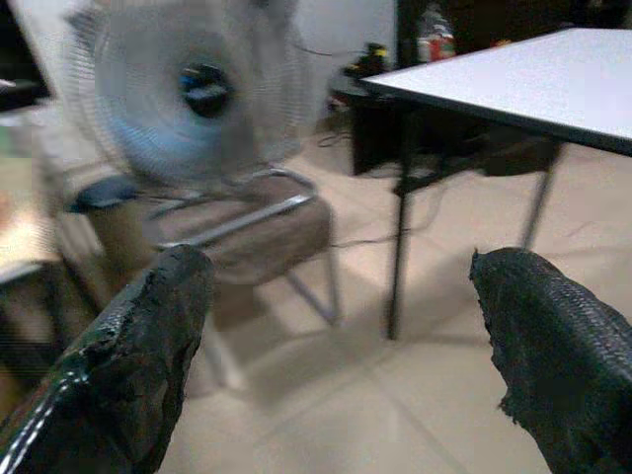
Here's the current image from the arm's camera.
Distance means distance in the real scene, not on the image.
Query: I want to know how far point (x=33, y=240) is from point (x=512, y=107).
Result: 544 mm
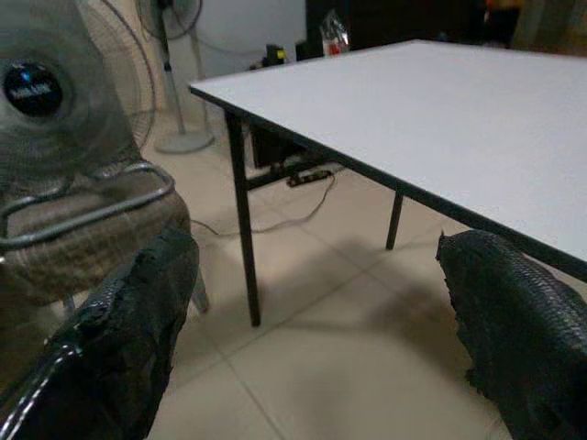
Query: I want to know how far point (x=71, y=236) is from point (x=493, y=332).
Result: 841 mm
